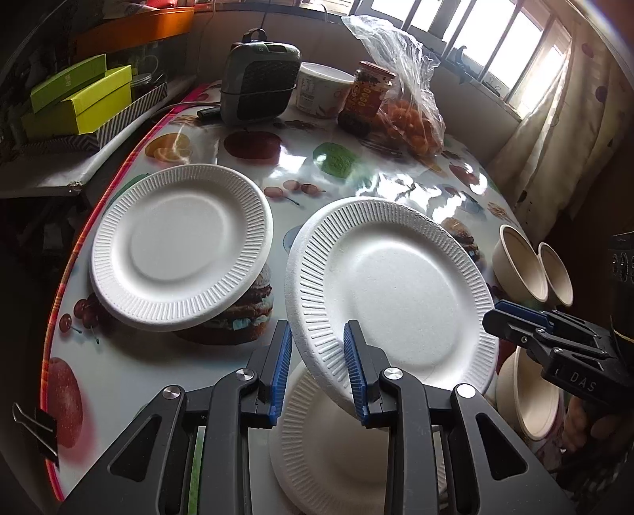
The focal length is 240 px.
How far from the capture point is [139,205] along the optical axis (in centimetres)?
19.2

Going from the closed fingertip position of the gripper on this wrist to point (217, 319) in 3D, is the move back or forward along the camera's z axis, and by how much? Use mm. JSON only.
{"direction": "forward", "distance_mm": 41}

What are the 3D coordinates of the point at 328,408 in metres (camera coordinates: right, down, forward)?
(0.009, 0.097, 0.146)

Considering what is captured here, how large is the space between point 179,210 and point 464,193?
0.470 metres

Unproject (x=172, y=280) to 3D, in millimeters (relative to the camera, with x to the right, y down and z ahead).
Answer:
(-114, 12, 170)

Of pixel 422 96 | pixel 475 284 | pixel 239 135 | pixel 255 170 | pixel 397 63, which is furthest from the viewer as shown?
pixel 422 96

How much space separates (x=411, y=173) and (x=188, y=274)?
36.0cm

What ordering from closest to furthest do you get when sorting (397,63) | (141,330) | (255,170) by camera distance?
(141,330) < (255,170) < (397,63)

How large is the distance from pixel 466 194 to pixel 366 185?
0.805ft

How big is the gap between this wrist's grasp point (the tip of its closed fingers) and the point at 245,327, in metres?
0.068

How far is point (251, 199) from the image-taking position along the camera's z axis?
0.701 feet

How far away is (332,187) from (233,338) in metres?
0.204

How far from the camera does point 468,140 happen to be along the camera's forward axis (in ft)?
2.008

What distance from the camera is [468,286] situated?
17.7 centimetres

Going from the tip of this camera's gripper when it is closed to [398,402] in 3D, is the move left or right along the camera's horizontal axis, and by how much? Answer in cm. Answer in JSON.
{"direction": "right", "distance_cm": 2.7}

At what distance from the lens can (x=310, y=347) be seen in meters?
0.113

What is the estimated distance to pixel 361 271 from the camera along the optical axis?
0.517ft

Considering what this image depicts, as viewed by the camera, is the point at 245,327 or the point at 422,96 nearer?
the point at 245,327

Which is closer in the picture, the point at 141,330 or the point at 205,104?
the point at 141,330

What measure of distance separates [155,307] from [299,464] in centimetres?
14.9

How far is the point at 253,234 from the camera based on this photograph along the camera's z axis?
0.648 feet

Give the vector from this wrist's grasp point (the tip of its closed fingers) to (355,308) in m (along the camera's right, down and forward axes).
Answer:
(0.024, -0.009, 0.012)

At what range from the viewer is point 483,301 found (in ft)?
0.552

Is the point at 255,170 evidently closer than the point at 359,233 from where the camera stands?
No

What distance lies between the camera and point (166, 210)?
7.86 inches

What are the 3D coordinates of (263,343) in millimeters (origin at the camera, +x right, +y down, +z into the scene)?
(-38, 57, 170)

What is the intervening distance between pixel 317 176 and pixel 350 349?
0.235 metres
